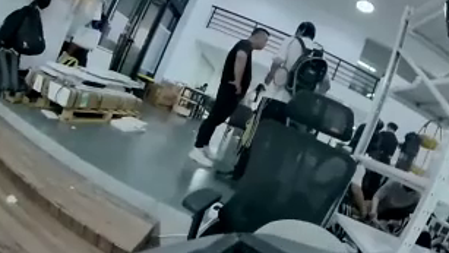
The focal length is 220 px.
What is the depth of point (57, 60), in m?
2.32
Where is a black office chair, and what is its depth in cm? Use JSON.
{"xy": [280, 171], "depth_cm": 100.1}
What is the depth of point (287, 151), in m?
1.02
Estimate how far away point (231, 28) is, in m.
6.32
